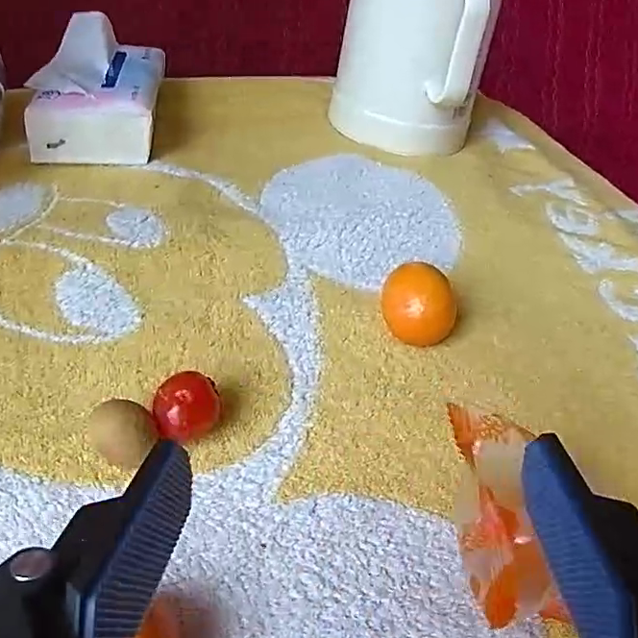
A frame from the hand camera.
> If you cut the picture in two and binned the half with the orange at (418, 301), which half, left or right, did you bin?
right
> If the tissue box at (71, 127) were pushed sideways toward the image's middle, would it go left or right?
right
